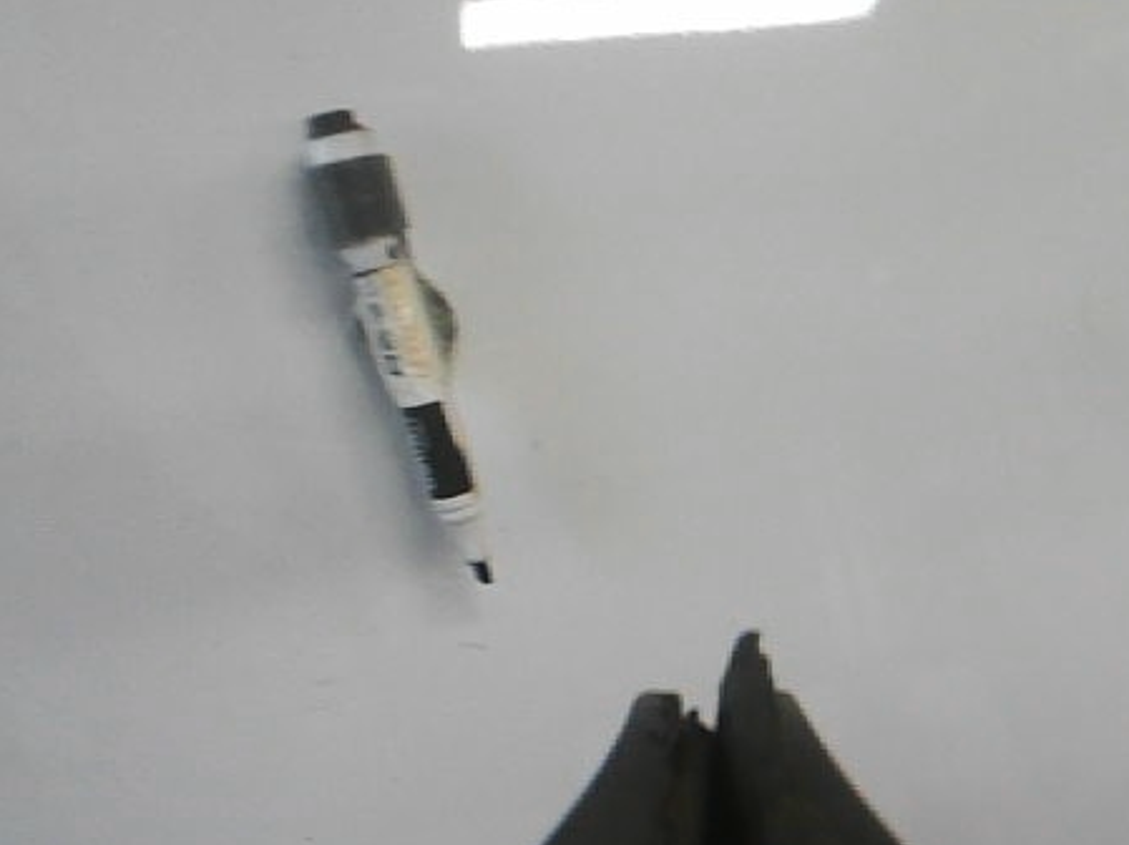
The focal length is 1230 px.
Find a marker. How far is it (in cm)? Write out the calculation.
Location: (408, 328)
Opposite edges: (329, 110), (482, 529)
Size in the image = sqrt((482 - 329)^2 + (529 - 110)^2) = 446 px
Real size: about 12.1 cm
Distance = focal length * real size / size in the image = 1230 * 12.1 / 446 = 33.4 cm
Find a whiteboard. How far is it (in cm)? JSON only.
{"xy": [1024, 340], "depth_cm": 41.3}
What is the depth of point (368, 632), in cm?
39.0
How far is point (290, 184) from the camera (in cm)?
34.7
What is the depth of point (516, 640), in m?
0.403
